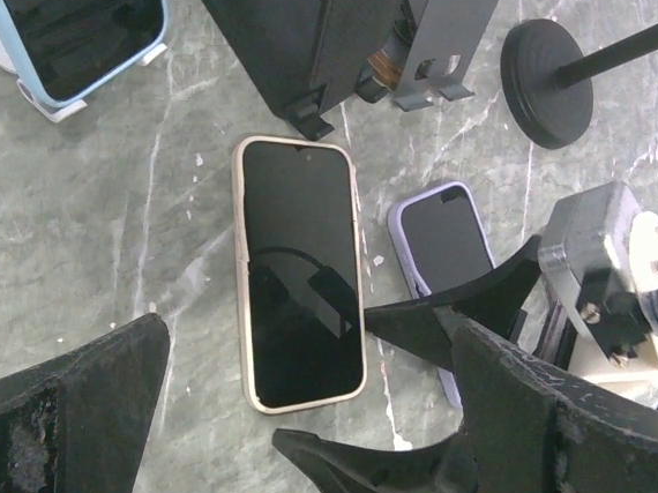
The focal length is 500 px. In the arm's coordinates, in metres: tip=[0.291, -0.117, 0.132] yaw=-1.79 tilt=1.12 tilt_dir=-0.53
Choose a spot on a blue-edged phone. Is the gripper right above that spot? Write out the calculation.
Blue-edged phone: at (433, 219)
Where the gripper would land: (185, 325)
Gap right in the image ≈ 0.162 m
Gap up in the image ≈ 0.074 m
Image right, in the arm's axes = (cos(yaw), sin(yaw)) = (cos(-1.79), sin(-1.79)) = (-0.217, -0.976)
Image up, in the arm's axes = (-sin(yaw), cos(yaw)) = (0.976, -0.217)
Move = gap right * image right + gap up * image up = 0.162 * (-0.217, -0.976) + 0.074 * (0.976, -0.217) = (0.037, -0.174) m
Target = tip + move = (0.291, -0.117) + (0.037, -0.174) = (0.328, -0.291) m
Distance to move = sqrt(0.037^2 + (-0.174)^2) = 0.178 m
Lined up (within 0.02 m)? 0.178 >= 0.02, so no
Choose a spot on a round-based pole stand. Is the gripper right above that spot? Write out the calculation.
Round-based pole stand: at (548, 104)
Where the gripper would land: (185, 325)
Gap right in the image ≈ 0.289 m
Gap up in the image ≈ 0.189 m
Image right, in the arm's axes = (cos(yaw), sin(yaw)) = (cos(-1.79), sin(-1.79)) = (-0.217, -0.976)
Image up, in the arm's axes = (-sin(yaw), cos(yaw)) = (0.976, -0.217)
Move = gap right * image right + gap up * image up = 0.289 * (-0.217, -0.976) + 0.189 * (0.976, -0.217) = (0.122, -0.323) m
Target = tip + move = (0.291, -0.117) + (0.122, -0.323) = (0.413, -0.440) m
Distance to move = sqrt(0.122^2 + (-0.323)^2) = 0.345 m
Lined up (within 0.02 m)? 0.345 >= 0.02, so no
